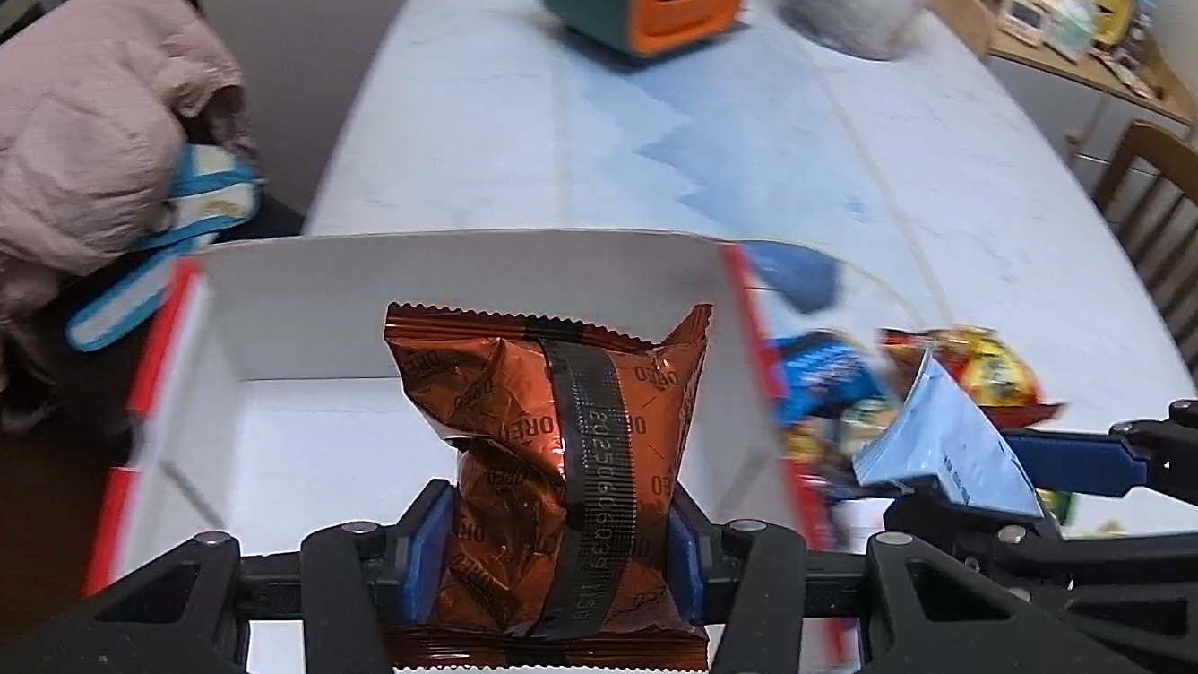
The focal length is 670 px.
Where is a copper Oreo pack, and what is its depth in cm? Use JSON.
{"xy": [567, 419], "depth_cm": 12.9}
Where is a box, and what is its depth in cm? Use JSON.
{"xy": [279, 423], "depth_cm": 36.2}
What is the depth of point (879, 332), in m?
0.431
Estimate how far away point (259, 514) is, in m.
0.327
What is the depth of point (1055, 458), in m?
0.168
